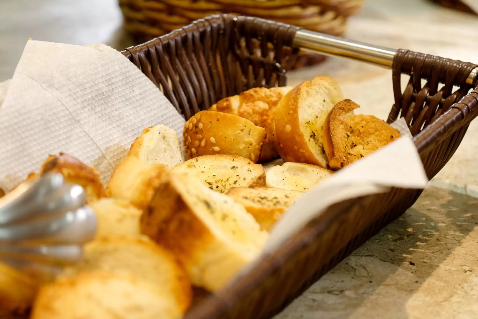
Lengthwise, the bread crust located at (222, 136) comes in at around 0.075 m.
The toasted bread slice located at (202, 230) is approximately 0.051 m in width.
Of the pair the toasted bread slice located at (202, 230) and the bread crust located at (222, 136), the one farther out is the bread crust.
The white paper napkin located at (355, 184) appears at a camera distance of 0.429 m.
